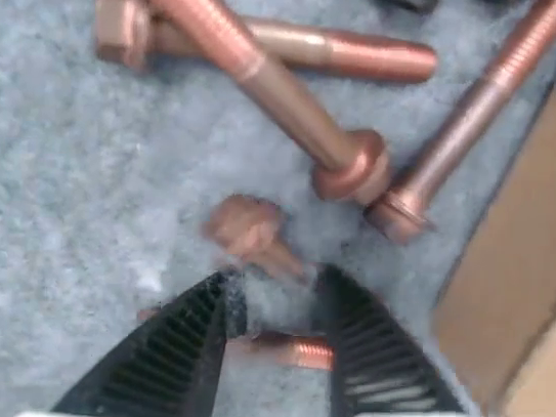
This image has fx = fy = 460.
**Can you tell me which is farther away, the spot at pixel (442,276) or the spot at pixel (445,121)? Return JSON.**
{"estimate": "spot at pixel (442,276)"}

**Checking: how far is the bolts at (256,61) from my camera right now in inches? Return JSON.**
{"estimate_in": 3.4}

**Is the spot at pixel (138,200) less than 2 inches from the camera? Return JSON.**
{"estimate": false}

**Let me know the depth of the spot at pixel (24,209). In inches, please. Return JSON.**
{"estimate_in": 4.3}

**The spot at pixel (400,310) vs the spot at pixel (294,49): is the first one farther from the camera? Return JSON.**
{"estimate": true}

**Find the depth of the spot at pixel (326,133). In inches, please. Return JSON.**
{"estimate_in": 4.0}

**Please compute the straight-line distance between the spot at pixel (442,276) and the bolts at (256,61). In inches, please. Return JSON.**
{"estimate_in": 3.6}

